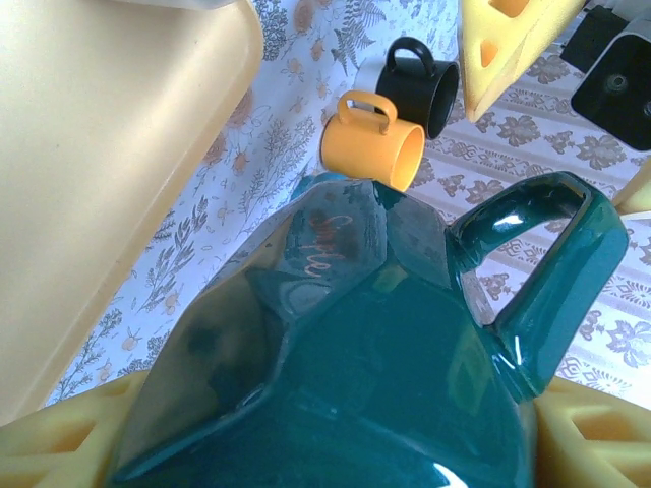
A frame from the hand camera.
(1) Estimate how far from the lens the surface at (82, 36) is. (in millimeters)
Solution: 210 mm
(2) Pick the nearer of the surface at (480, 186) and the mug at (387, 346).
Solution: The mug at (387, 346)
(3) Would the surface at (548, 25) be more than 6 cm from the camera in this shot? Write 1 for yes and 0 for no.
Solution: 1
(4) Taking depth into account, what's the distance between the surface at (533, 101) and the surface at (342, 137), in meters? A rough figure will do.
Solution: 0.48 m
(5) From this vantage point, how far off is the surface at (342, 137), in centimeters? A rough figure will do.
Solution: 44 cm
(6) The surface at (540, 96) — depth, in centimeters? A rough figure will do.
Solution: 72 cm
